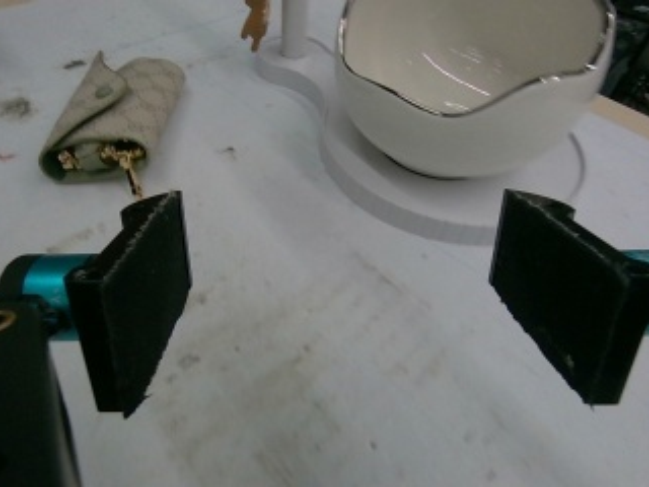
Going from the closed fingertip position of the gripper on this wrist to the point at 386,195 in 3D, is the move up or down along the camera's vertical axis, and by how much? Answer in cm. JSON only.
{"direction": "up", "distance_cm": 3.4}

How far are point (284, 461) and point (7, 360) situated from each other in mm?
123

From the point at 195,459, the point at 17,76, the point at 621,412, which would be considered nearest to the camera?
the point at 195,459

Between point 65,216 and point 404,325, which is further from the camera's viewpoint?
point 65,216

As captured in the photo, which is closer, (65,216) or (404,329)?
(404,329)

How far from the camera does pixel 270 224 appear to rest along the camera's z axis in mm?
237

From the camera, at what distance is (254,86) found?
0.331 m

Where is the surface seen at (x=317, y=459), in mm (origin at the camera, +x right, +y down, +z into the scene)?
(-3, 79, 160)

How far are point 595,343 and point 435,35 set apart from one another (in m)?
0.243

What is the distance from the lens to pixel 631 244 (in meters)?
0.254

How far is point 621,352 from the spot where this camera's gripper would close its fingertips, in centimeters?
6.0

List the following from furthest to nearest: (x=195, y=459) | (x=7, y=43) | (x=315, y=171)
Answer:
1. (x=7, y=43)
2. (x=315, y=171)
3. (x=195, y=459)

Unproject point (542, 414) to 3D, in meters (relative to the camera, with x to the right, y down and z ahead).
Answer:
(0.089, 0.070, 0.183)

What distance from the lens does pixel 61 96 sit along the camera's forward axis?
308mm

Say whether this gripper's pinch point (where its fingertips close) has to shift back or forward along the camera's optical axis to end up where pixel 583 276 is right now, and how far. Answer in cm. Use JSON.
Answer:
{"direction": "back", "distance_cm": 2.9}

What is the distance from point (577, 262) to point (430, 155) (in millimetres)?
143

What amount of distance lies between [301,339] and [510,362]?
93 millimetres

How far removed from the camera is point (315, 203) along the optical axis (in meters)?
0.250

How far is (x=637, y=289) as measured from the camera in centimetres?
7.5

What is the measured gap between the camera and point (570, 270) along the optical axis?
0.087 m

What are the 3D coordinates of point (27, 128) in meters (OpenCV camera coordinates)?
(-0.197, -0.076, 0.281)

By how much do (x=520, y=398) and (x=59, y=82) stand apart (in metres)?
0.361

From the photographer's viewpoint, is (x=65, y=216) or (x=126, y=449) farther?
(x=65, y=216)

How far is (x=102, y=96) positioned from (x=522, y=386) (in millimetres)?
268

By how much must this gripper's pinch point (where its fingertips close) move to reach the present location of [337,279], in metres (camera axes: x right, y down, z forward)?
(0.002, 0.009, 0.103)

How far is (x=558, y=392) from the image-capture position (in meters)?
0.191

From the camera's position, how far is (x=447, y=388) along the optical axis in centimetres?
18.4
